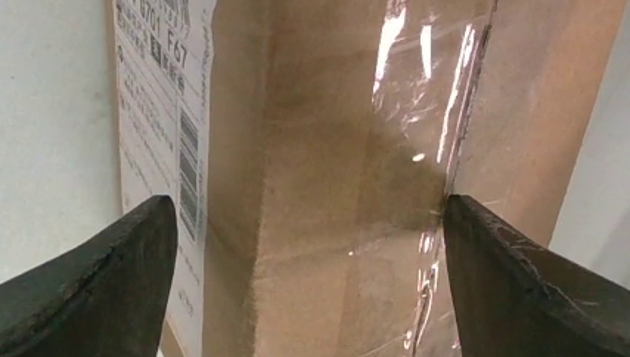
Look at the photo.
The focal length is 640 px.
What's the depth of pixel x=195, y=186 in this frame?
The depth is 5.5 inches.
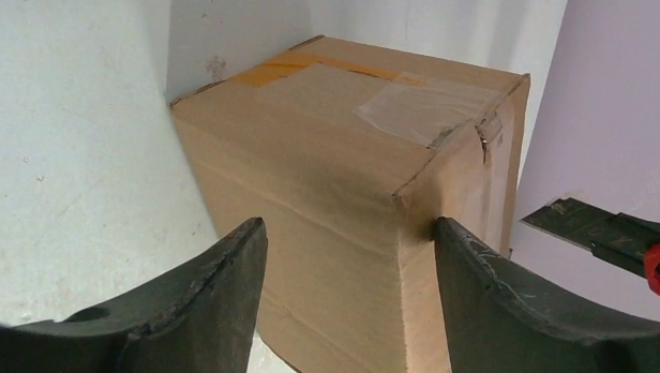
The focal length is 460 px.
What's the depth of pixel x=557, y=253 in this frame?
The depth is 29.9 inches.
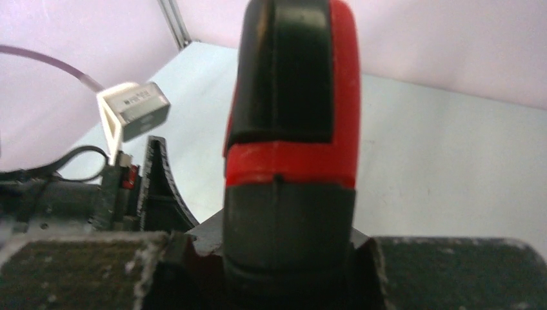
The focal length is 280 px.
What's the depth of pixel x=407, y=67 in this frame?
The depth is 21.3 inches.
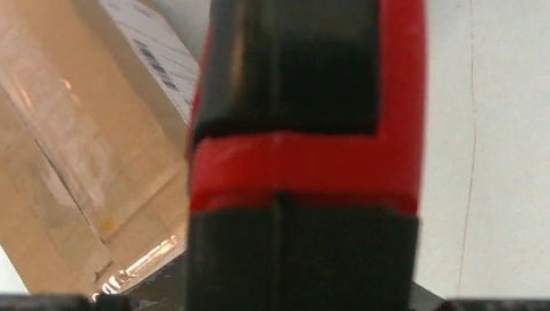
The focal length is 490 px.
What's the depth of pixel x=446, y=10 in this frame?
The depth is 10.9 inches.
